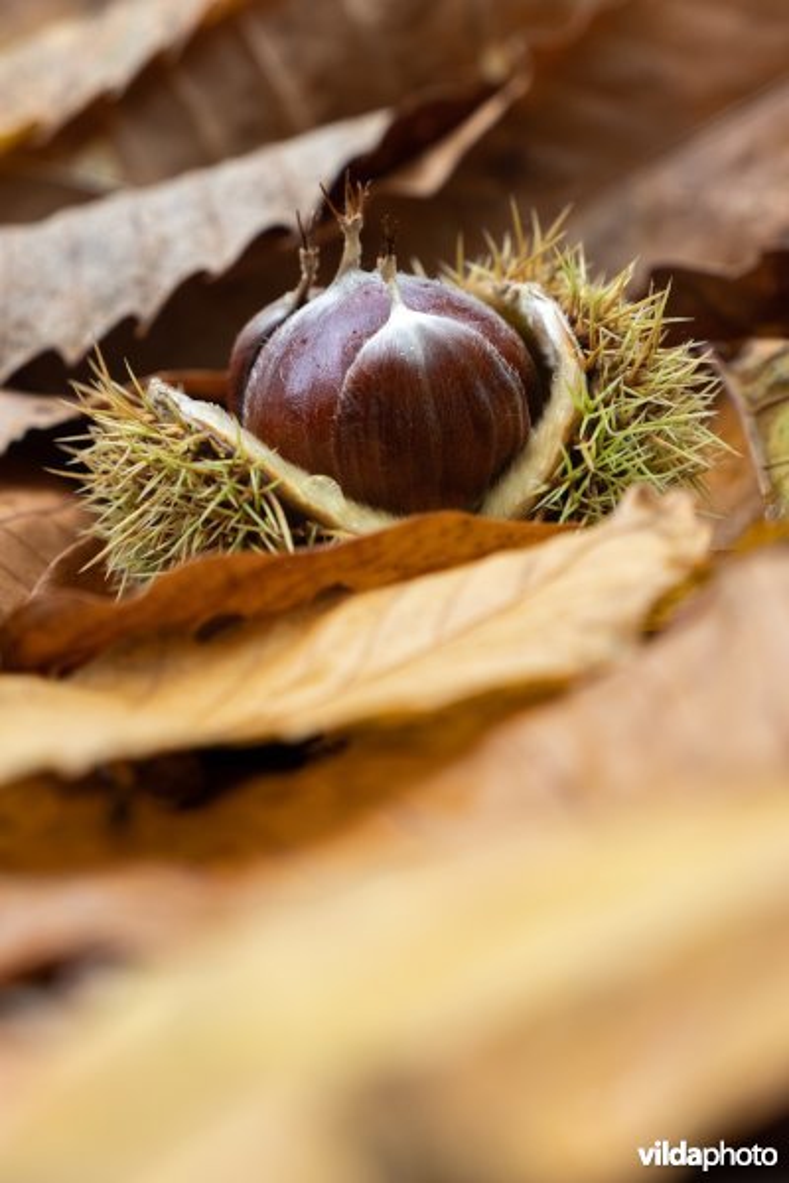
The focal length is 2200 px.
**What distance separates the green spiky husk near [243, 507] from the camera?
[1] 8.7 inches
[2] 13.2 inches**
1

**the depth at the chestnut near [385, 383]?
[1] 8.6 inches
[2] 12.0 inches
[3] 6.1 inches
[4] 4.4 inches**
1

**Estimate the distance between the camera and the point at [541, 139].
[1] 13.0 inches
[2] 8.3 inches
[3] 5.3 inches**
1

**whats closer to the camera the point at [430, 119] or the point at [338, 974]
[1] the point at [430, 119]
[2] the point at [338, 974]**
2

